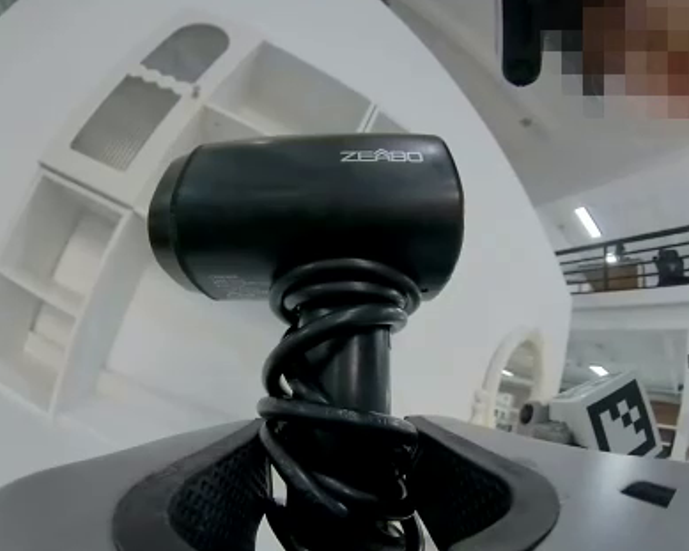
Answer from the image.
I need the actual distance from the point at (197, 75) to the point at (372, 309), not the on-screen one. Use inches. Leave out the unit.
32.3
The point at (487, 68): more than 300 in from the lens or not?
No
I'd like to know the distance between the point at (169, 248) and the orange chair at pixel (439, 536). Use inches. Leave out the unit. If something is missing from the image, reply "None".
None
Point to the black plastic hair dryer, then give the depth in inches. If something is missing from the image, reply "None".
(309, 218), 3.9 in
